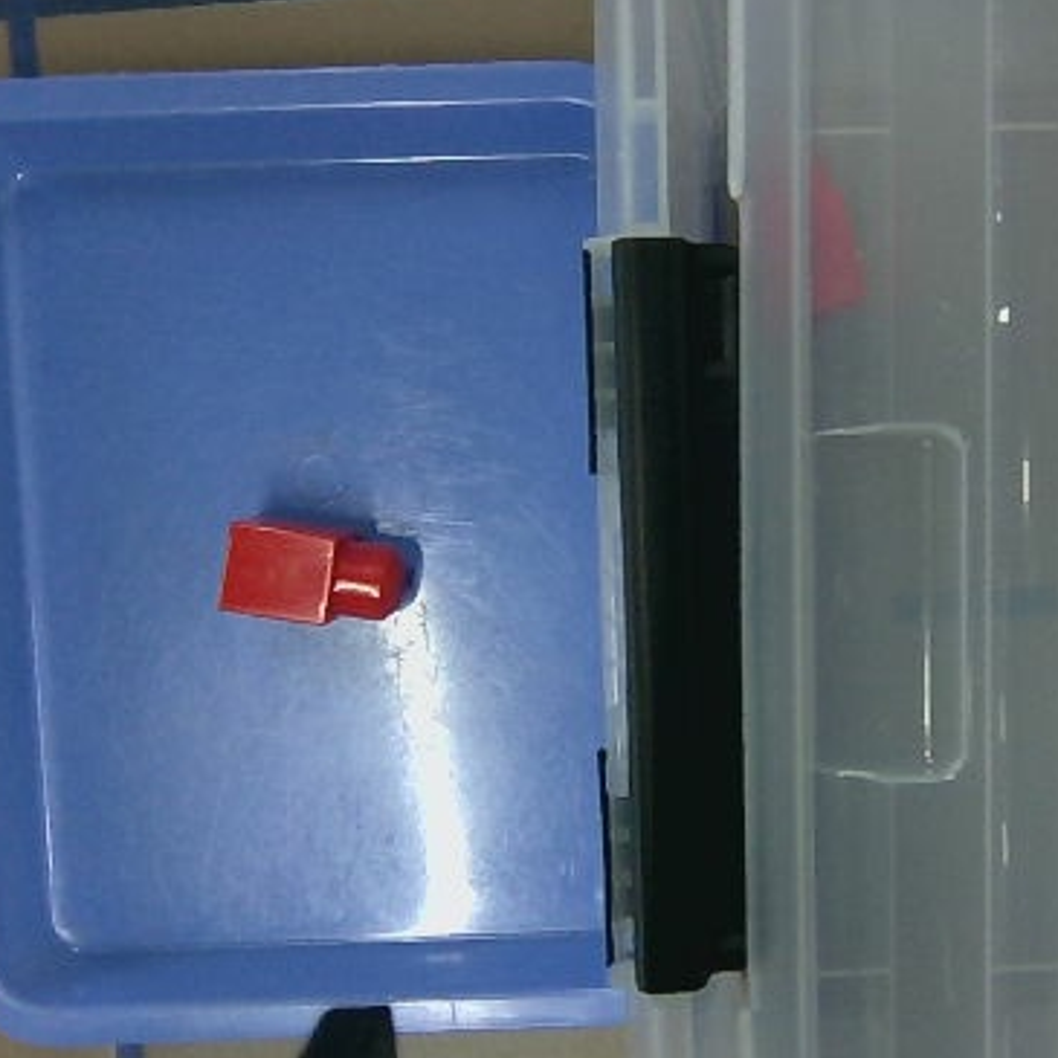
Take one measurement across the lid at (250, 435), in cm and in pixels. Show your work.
Actual size ≈ 33.2 cm
Edges: (240, 76), (268, 1032)
Size in the image = √((268 - 240)² + (1032 - 76)²) = 956 px
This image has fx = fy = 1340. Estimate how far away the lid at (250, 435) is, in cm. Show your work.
Distance from the camera = focal length × actual size / size in the image = 1340 × 33.2 / 956 = 46.5 cm
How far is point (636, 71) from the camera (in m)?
0.310
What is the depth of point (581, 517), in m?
0.486
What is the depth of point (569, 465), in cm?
48.5
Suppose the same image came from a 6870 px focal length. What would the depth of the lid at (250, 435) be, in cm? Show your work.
Distance from the camera = focal length × actual size / size in the image = 6870 × 33.2 / 956 = 238.6 cm
